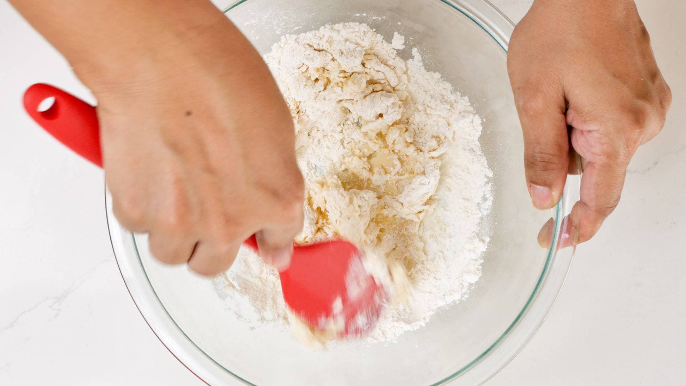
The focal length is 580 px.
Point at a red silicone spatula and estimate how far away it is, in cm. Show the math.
Position in the image: (307, 264)
Opposite edges: (24, 94), (378, 316)
Size in pixels = √((378 - 24)² + (316 - 94)²) = 418 px
True size ≈ 27.5 cm
Depth = focal length × true size / size in pixels = 580 × 27.5 / 418 = 38.2 cm
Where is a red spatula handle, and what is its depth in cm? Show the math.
Position in the image: (73, 124)
Opposite edges: (26, 91), (257, 250)
Size in pixels = √((257 - 26)² + (250 - 91)²) = 280 px
True size ≈ 13.5 cm
Depth = focal length × true size / size in pixels = 580 × 13.5 / 280 = 28.0 cm
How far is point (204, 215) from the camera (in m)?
0.290
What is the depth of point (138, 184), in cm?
28.0
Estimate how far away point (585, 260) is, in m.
0.425
